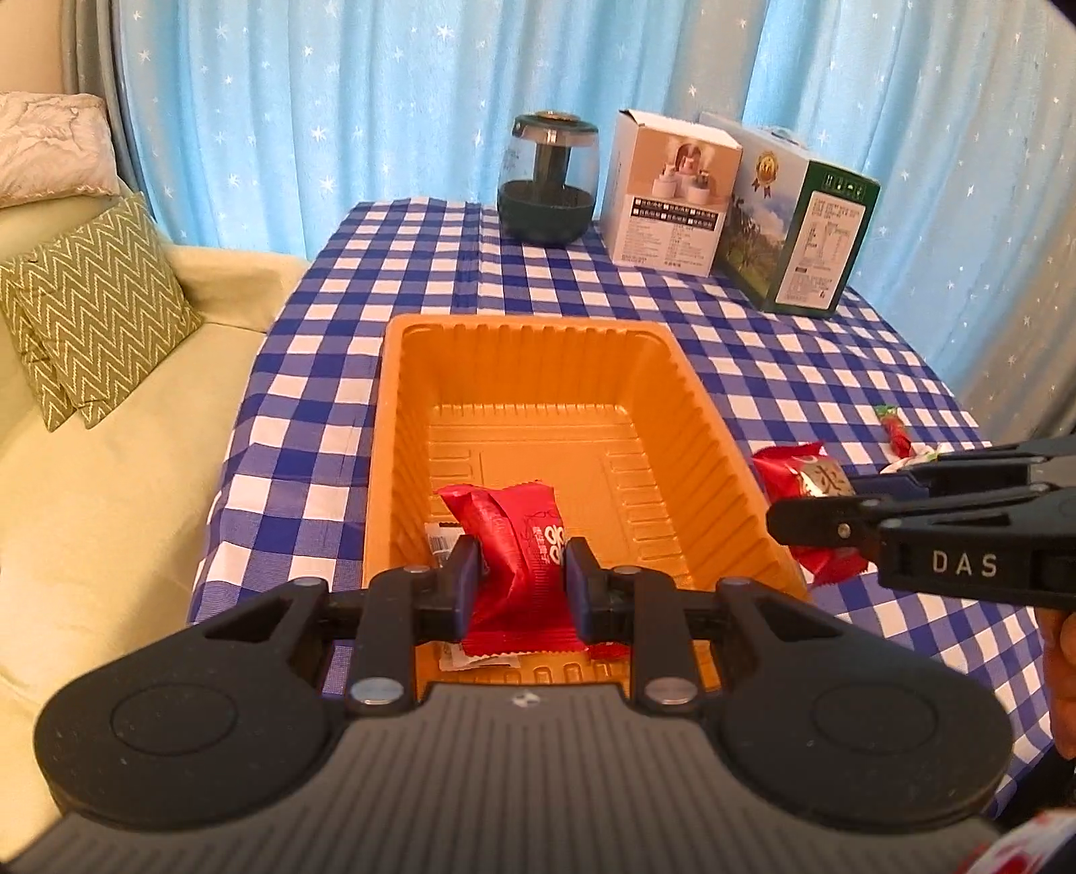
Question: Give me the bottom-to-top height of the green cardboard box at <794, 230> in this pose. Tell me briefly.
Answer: I'd say 19.5 centimeters.

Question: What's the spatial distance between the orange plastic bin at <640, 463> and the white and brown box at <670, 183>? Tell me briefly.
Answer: Roughly 36.5 centimeters.

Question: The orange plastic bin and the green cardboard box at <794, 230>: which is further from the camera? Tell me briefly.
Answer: The green cardboard box is more distant.

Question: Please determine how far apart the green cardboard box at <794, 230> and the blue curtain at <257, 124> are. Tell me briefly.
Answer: Roughly 104.0 centimeters.

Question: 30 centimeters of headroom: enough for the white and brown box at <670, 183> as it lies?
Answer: yes

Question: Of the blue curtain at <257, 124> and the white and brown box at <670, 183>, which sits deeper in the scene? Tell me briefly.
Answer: The blue curtain sits farther back.

